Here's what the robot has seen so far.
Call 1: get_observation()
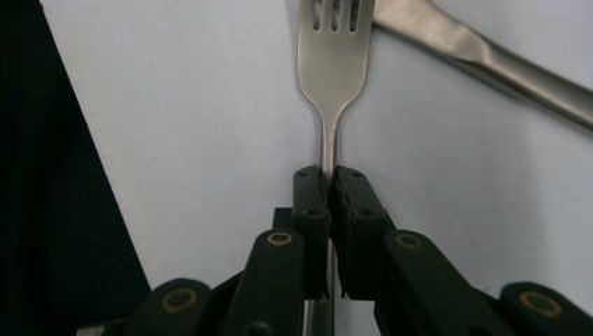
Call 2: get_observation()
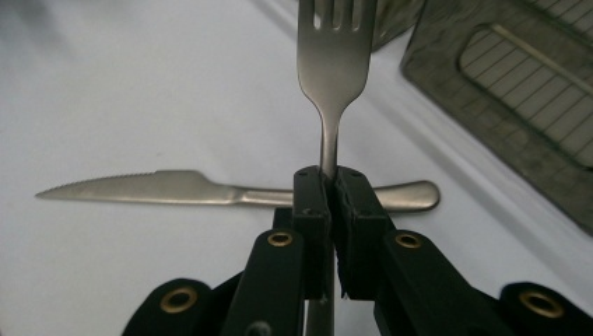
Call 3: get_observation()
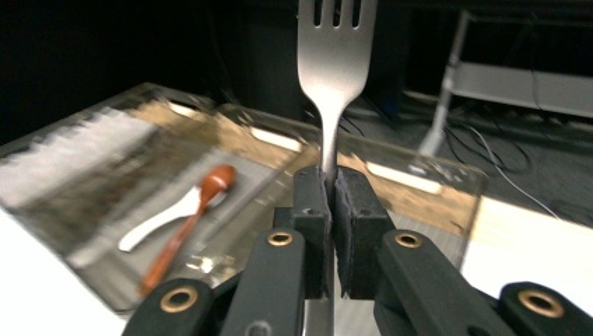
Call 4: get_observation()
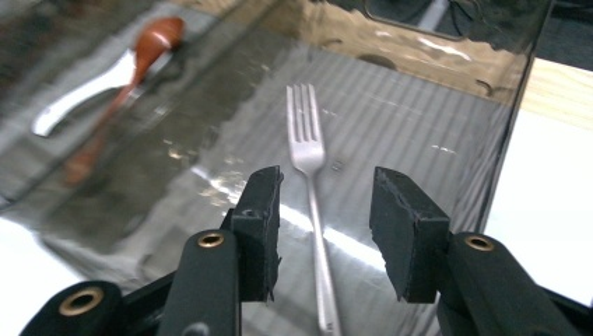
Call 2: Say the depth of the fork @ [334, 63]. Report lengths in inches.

3.7 in

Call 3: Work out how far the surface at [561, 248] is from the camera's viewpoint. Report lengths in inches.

11.9 in

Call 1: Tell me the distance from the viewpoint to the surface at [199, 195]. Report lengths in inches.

4.3 in

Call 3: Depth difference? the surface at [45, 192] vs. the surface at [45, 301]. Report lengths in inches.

5.2 in

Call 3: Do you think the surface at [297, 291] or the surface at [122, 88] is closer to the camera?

the surface at [297, 291]

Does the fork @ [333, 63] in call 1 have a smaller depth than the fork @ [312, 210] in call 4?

yes

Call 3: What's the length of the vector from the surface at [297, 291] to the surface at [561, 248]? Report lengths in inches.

14.5 in

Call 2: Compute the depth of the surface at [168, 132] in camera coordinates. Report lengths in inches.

7.7 in

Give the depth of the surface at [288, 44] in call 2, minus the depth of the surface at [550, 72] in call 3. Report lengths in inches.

-42.5 in

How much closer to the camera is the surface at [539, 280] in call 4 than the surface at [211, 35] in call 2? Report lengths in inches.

2.4 in

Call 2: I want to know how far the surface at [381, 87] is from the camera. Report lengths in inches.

7.9 in

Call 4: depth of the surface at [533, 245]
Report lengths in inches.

7.1 in

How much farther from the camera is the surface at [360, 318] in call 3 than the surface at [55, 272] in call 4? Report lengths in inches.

2.6 in

